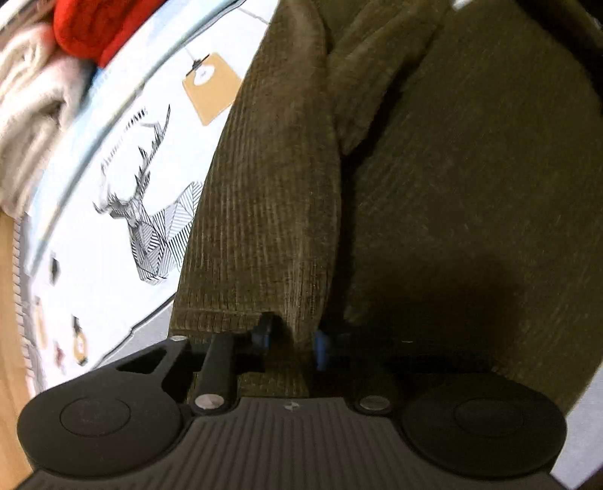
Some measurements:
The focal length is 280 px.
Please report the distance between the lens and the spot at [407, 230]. 143 millimetres
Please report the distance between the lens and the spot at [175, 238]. 260 millimetres
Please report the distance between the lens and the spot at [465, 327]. 125 millimetres
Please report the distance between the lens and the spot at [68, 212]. 416 millimetres
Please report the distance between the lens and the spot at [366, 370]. 74 millimetres
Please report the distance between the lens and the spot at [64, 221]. 423 millimetres
